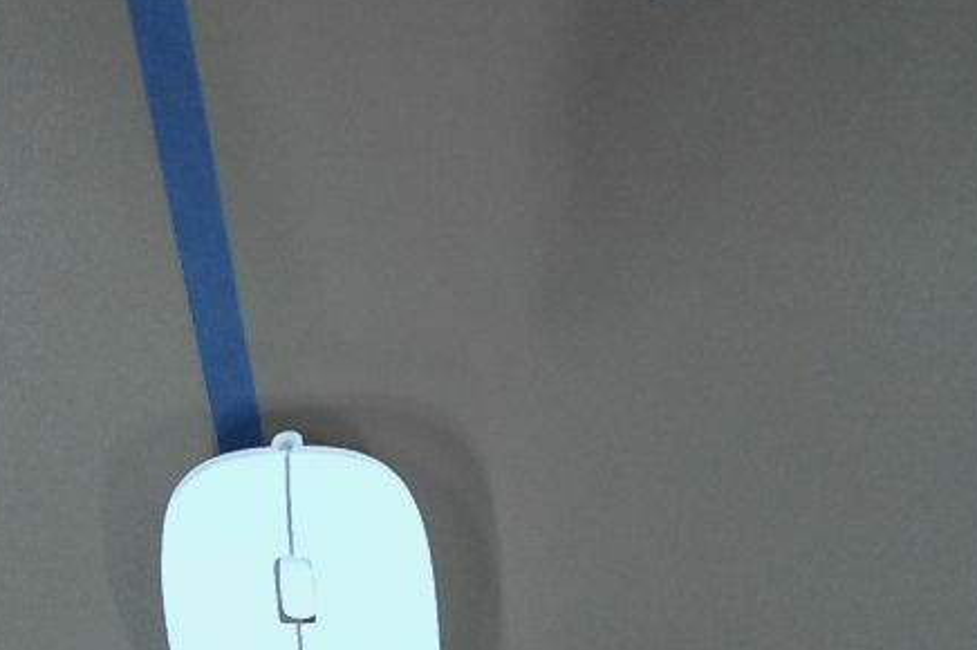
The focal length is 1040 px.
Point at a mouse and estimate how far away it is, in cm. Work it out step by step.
Pixel: (296, 563)
Opposite edges: (166, 631), (434, 608)
Size in the image = sqrt((434 - 166)^2 + (631 - 608)^2) = 269 px
Real size ≈ 5.6 cm
Distance from the camera = focal length * real size / size in the image = 1040 * 5.6 / 269 = 21.7 cm
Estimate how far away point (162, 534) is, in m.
0.234
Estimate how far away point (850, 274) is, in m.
0.199
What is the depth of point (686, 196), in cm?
19.2
